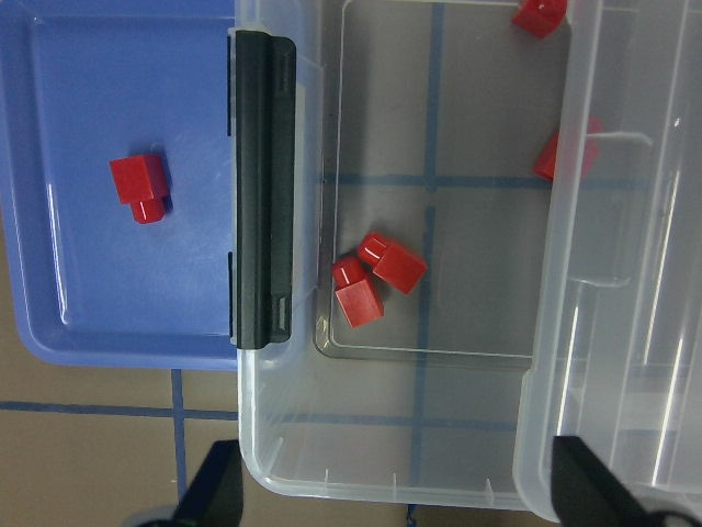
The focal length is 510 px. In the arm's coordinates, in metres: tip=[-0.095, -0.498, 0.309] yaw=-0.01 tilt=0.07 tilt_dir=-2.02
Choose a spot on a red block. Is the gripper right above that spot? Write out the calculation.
Red block: pixel (393, 262)
Where the gripper would land: (380, 276)
Offset right in the picture ≈ 0.011 m
Offset up in the picture ≈ 0.012 m
Picture right, in the arm's axes = (cos(yaw), sin(yaw)) = (cos(-0.01), sin(-0.01)) = (1.000, -0.010)
Picture up, in the arm's axes = (-sin(yaw), cos(yaw)) = (0.010, 1.000)
Move = offset right × picture right + offset up × picture up = 0.011 × (1.000, -0.010) + 0.012 × (0.010, 1.000) = (0.011, 0.012) m
Target = tip + move = (-0.095, -0.498) + (0.011, 0.012) = (-0.084, -0.486) m
Length of the move = √(0.011² + 0.012²) = 0.016 m
Lined up (within 0.02 m)? 0.016 < 0.02, so yes
